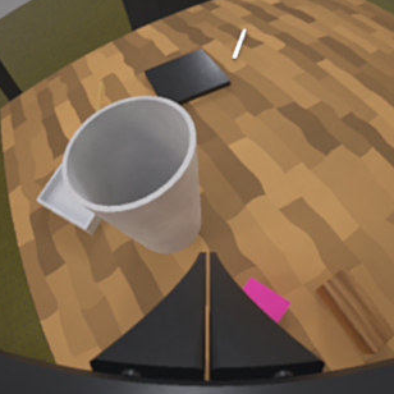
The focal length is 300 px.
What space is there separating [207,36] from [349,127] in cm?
24.1

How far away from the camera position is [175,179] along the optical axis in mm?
145

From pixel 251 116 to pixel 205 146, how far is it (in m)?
0.059

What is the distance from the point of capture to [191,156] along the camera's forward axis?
15.1 cm

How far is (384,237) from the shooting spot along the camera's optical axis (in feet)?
0.702

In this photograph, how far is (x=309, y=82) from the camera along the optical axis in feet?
1.017

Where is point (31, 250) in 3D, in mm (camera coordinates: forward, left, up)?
(261, 165, -53)

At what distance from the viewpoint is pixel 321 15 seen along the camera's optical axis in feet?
1.257

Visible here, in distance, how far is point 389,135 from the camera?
0.260 meters

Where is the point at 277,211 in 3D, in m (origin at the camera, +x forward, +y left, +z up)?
(0.242, -0.067, -0.012)

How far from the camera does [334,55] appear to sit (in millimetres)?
330

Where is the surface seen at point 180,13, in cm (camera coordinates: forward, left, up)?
(43.4, 3.0, 30.8)

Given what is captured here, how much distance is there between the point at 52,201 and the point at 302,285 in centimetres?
24.7

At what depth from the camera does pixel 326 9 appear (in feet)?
1.289

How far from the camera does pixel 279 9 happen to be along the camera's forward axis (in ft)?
1.323
